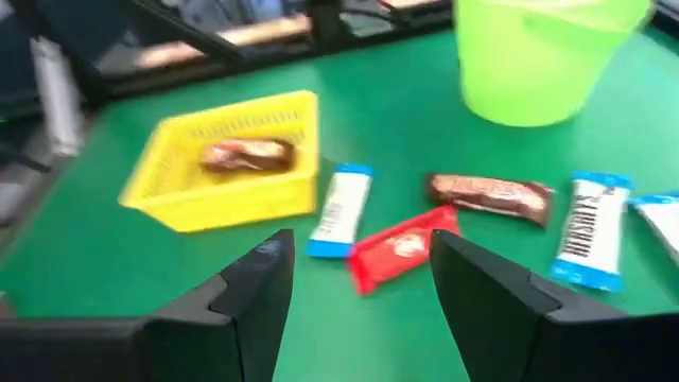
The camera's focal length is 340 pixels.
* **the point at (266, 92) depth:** 0.45m
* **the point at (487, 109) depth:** 0.32m
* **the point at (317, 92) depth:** 0.43m
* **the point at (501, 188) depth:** 0.26m
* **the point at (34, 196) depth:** 0.38m
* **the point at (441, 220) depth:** 0.26m
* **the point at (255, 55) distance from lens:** 0.51m
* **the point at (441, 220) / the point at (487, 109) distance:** 0.13m
